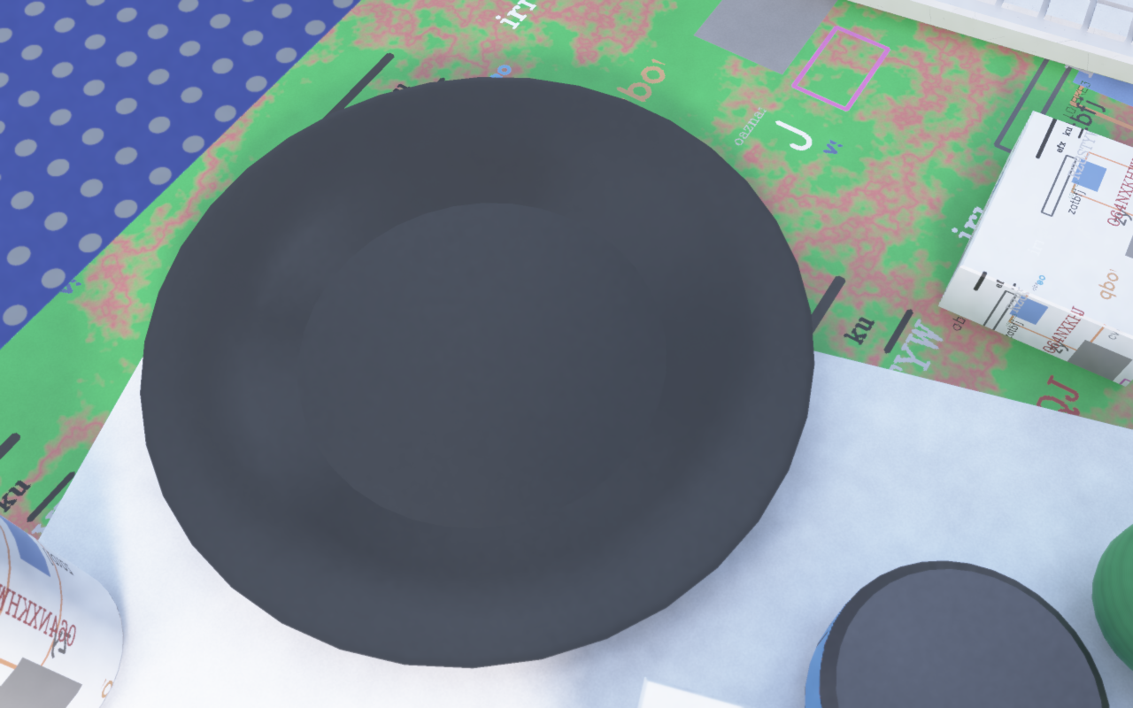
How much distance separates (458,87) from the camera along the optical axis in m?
0.444

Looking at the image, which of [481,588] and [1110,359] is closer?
[481,588]

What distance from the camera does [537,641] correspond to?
332 millimetres

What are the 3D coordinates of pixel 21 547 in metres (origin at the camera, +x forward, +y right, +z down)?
(0.299, -0.157, 0.056)

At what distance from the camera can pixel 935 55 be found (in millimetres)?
475

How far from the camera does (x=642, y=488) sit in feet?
1.213

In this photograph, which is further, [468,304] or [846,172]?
[846,172]

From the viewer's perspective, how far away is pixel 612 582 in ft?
1.130

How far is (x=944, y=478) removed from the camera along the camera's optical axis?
0.377 meters

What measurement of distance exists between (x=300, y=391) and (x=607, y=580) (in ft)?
0.460

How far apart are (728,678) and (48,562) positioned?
0.714 feet

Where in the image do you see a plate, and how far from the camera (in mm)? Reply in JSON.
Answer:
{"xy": [477, 372], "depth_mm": 399}

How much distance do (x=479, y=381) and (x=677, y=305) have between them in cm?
8.3

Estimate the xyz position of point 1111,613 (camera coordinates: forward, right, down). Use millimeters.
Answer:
(320, 168, 80)

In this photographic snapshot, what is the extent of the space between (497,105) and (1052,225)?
22.7 cm

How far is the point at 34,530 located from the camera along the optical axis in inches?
14.89

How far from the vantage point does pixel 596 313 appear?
41.0 cm

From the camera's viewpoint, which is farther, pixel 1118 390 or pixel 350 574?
pixel 1118 390
